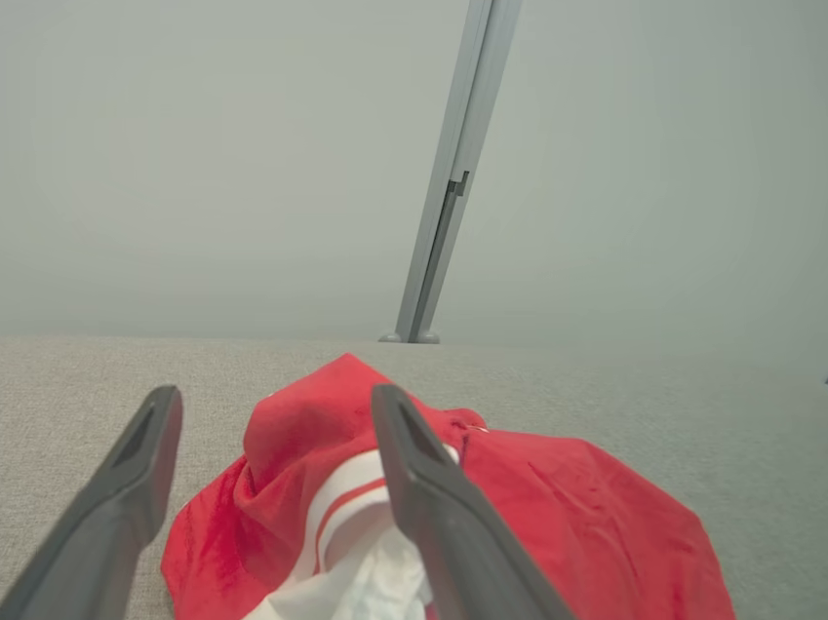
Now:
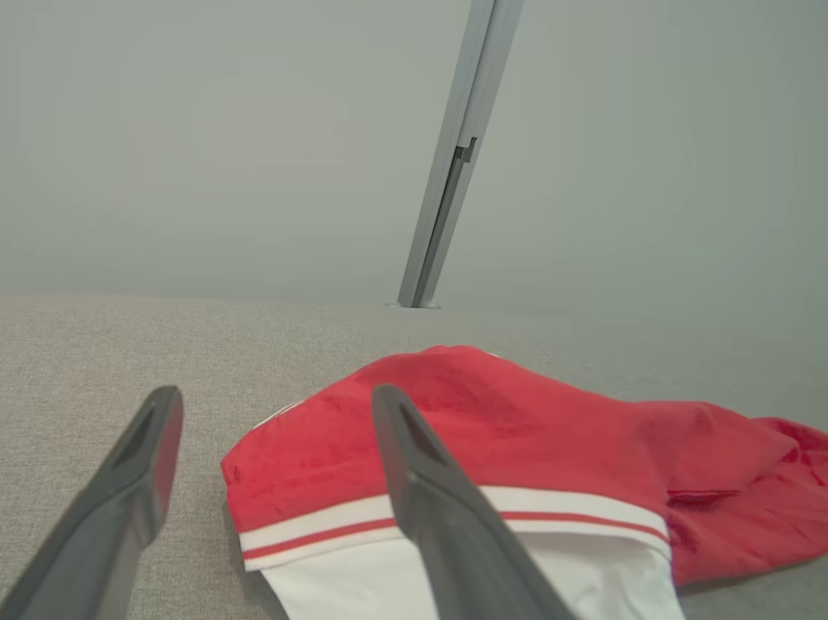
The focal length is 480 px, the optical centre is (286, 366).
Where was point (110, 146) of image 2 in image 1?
[108, 186]
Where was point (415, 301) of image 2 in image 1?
[413, 335]
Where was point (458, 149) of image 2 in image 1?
[451, 183]
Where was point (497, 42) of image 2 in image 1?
[487, 80]
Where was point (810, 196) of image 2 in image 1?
[800, 220]
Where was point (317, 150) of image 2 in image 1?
[312, 187]
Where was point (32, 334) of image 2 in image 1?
[30, 382]
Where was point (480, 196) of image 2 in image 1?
[474, 227]
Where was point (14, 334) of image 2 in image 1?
[12, 383]
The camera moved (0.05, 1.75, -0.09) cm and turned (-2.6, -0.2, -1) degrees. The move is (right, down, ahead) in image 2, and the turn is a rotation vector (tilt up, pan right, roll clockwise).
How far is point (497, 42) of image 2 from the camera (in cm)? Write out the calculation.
In image 1: (487, 80)
Lens distortion: too large to triangulate
Depth by eye ~ 62.7 cm
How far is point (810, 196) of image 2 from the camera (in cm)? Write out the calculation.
In image 1: (800, 220)
Lens distortion: too large to triangulate
Depth by eye ~ 78.0 cm
